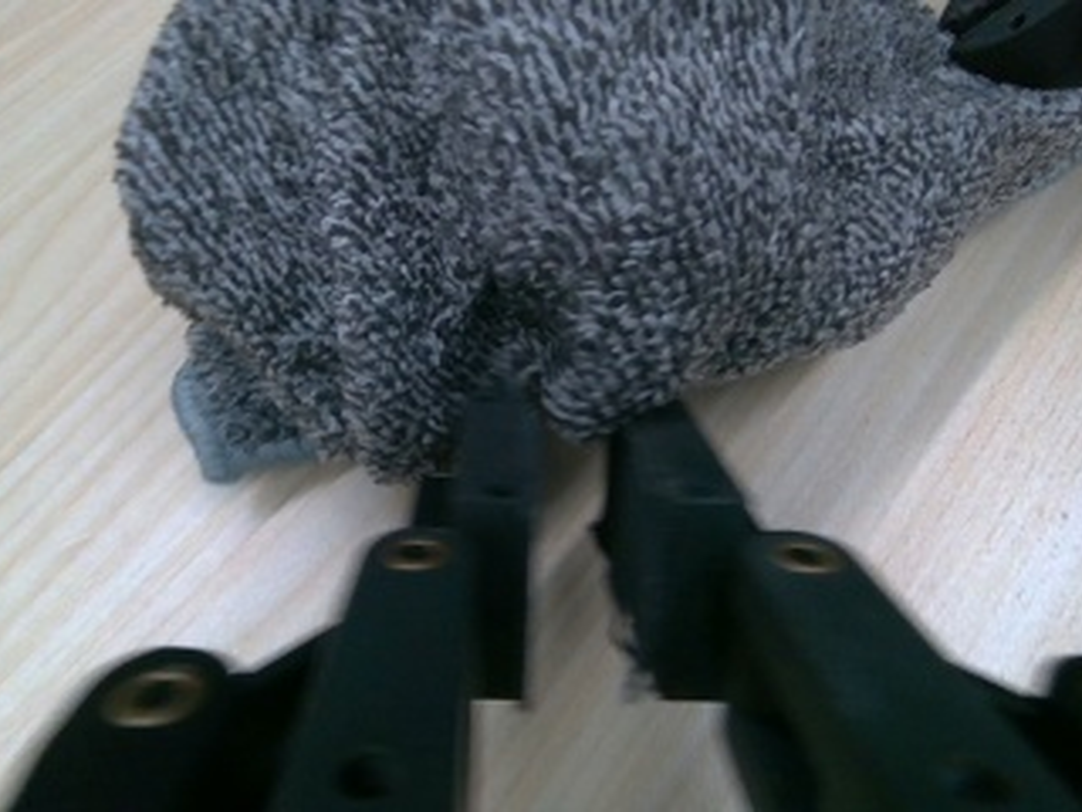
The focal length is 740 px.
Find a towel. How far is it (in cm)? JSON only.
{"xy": [603, 187], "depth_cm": 8.0}
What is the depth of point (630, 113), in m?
0.080
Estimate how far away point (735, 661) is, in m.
0.075
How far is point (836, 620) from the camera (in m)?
0.062
